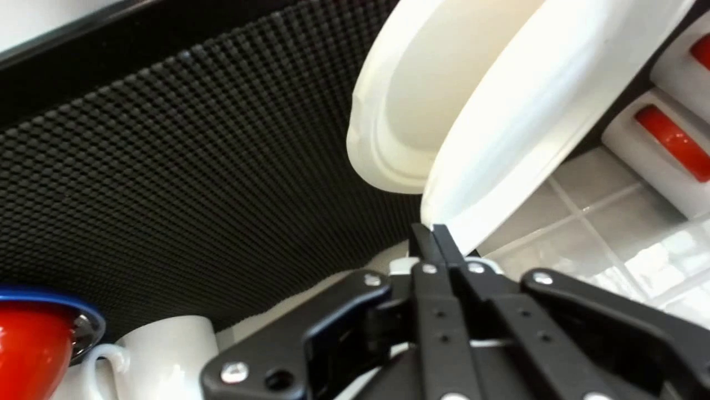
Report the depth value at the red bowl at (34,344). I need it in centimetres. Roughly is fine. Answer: 22
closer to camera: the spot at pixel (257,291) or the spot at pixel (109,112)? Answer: spot at pixel (109,112)
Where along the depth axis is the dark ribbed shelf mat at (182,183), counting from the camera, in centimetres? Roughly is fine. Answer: 21
